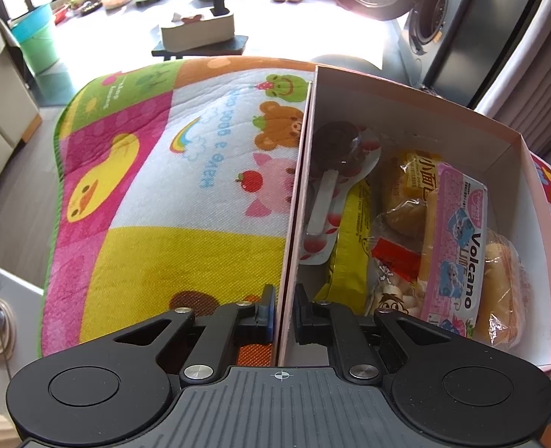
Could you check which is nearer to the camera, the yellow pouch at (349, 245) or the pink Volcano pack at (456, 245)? The pink Volcano pack
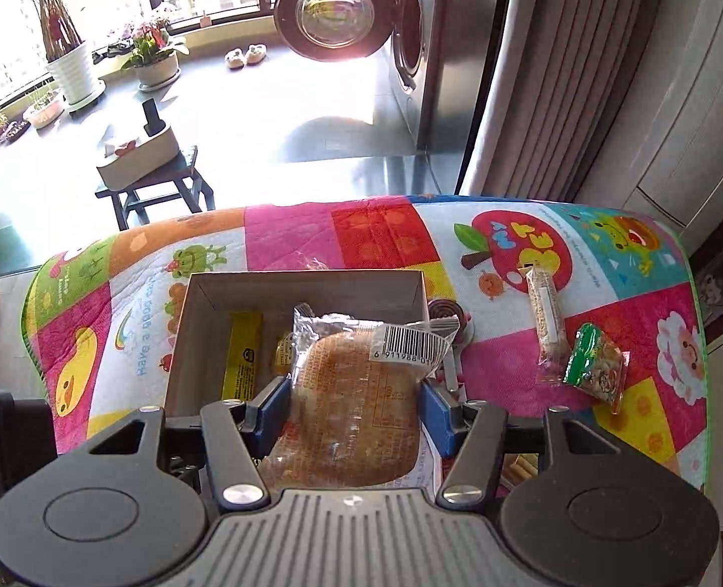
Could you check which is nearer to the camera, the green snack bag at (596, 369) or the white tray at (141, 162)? The green snack bag
